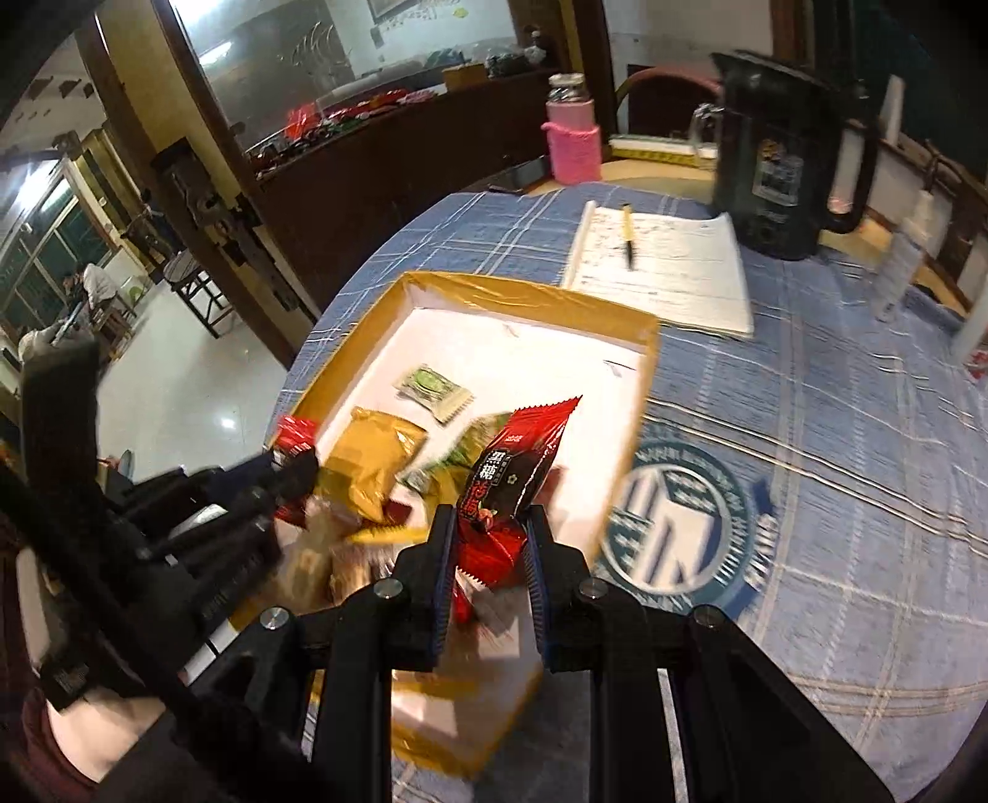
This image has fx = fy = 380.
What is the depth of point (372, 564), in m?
0.19
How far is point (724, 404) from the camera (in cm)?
24.4
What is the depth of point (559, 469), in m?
0.24
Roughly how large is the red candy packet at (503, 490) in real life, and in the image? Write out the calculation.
Physical size ≈ 5.9 cm
Edge pixels: (471, 575), (535, 407)
Size in the image = √((535 - 471)² + (575 - 407)²) = 180 px
